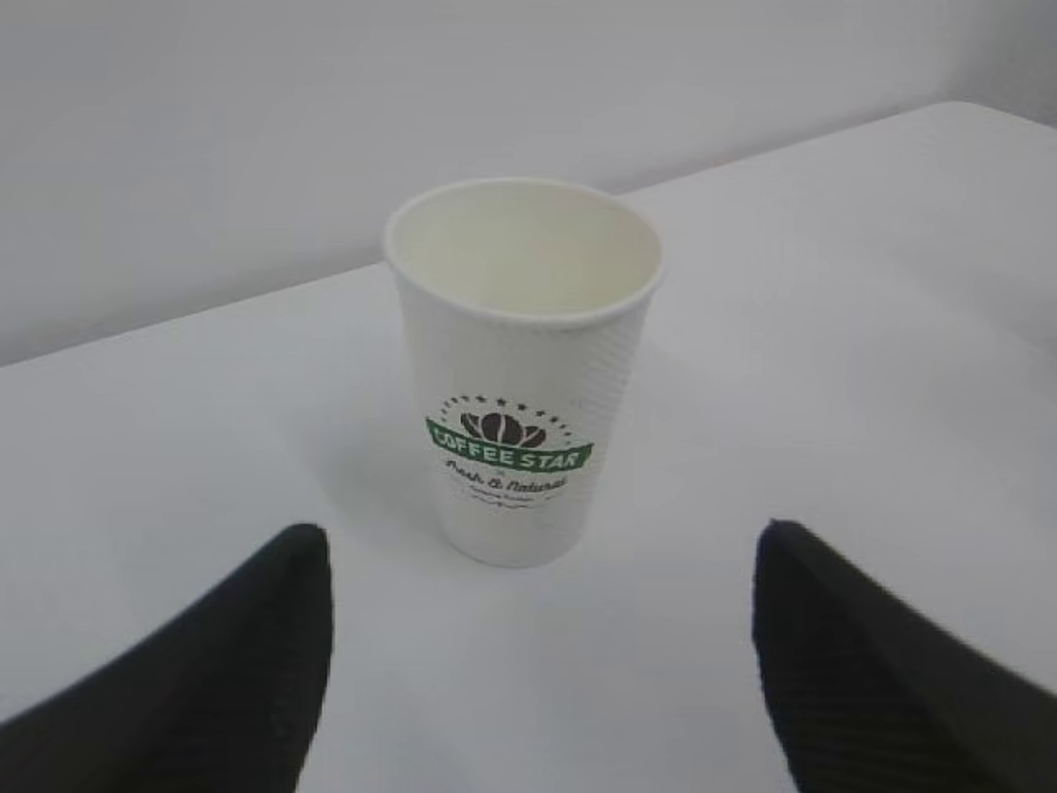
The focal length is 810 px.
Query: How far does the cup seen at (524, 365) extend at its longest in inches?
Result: 5.1 in
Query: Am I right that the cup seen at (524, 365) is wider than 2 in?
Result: yes
